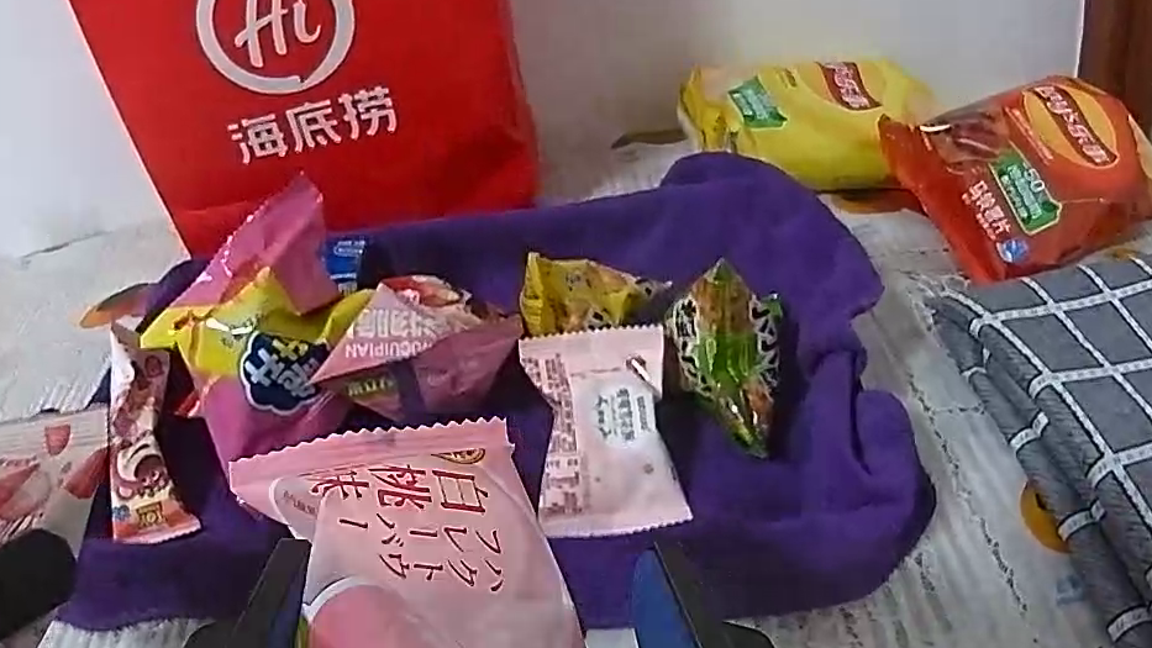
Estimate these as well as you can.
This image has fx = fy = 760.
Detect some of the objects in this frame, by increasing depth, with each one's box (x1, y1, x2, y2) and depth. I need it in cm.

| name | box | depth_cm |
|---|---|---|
| purple towel | [61, 154, 933, 629] | 21.2 |
| green candy packet | [663, 259, 784, 457] | 25.7 |
| light pink snack packet | [519, 325, 691, 537] | 26.0 |
| pink yellow snack bag | [140, 177, 367, 463] | 27.6 |
| yellow chip bag | [519, 252, 663, 337] | 28.6 |
| yellow chip bag | [679, 58, 936, 191] | 39.3 |

